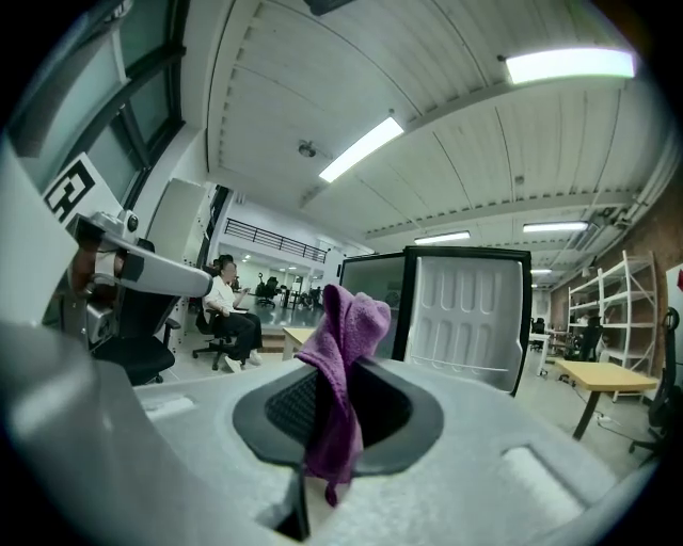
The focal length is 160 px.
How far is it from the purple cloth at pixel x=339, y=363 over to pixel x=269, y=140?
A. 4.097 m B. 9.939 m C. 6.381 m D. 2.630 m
D
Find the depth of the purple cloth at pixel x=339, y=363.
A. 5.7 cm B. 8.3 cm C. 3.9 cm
B
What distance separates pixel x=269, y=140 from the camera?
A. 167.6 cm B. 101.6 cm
A
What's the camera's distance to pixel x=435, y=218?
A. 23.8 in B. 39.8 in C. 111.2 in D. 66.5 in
C
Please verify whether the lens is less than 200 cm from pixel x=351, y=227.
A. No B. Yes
A
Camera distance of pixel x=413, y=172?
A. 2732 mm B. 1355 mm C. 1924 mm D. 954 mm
C
